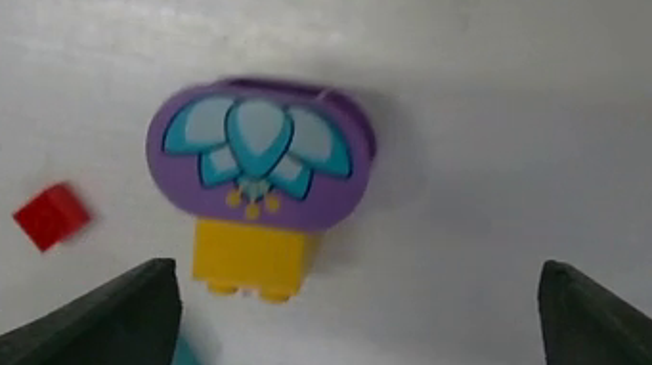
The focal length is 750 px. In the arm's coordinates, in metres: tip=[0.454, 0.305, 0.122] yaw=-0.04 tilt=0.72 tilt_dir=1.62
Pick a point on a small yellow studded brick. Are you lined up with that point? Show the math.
Small yellow studded brick: at (251, 257)
Where the gripper would land if lowered straight down: (394, 199)
Offset right in the picture ≈ -0.038 m
Offset up in the picture ≈ -0.012 m
Picture right, in the arm's axes = (cos(yaw), sin(yaw)) = (cos(-0.04), sin(-0.04)) = (0.999, -0.040)
Picture up, in the arm's axes = (-sin(yaw), cos(yaw)) = (0.040, 0.999)
Move = offset right * picture right + offset up * picture up = -0.038 * (0.999, -0.040) + (-0.012) * (0.040, 0.999) = (-0.038, -0.010) m
Goal = tip + move = (0.454, 0.305) + (-0.038, -0.010) = (0.416, 0.295) m
Distance to move = sqrt((-0.038)^2 + (-0.010)^2) = 0.039 m
Lined up (within 0.02 m)? 0.039 >= 0.02, so no
